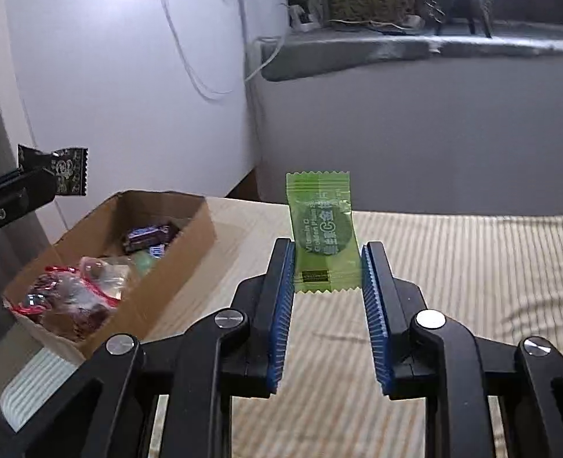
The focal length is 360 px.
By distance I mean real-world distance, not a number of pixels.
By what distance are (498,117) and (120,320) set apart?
2.652 feet

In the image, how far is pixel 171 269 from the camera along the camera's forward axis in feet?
1.217

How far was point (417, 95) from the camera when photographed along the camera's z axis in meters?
0.721

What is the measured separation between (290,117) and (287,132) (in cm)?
4.3

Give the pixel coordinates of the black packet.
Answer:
(65, 170)

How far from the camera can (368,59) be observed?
716 mm

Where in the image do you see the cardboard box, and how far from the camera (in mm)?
(193, 241), 408 mm

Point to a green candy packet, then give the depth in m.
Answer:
(323,232), 0.126 m

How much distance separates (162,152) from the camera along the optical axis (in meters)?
0.625

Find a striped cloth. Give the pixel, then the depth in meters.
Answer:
(496, 316), 0.287 meters

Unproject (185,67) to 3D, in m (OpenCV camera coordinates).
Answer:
(-0.198, -0.308, 0.635)

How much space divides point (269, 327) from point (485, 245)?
0.369m

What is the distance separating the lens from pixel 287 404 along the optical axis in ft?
0.864

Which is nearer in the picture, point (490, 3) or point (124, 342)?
point (124, 342)

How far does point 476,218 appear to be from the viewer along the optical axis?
0.409m

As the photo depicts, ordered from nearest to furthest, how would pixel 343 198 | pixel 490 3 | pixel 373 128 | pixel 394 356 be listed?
pixel 394 356 < pixel 343 198 < pixel 373 128 < pixel 490 3

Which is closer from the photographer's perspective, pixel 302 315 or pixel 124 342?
pixel 124 342

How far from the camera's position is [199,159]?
734mm

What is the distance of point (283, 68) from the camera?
0.806 metres

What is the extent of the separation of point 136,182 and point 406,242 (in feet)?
1.445

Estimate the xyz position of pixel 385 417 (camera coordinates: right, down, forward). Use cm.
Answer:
(7.2, 14.6, 23.8)
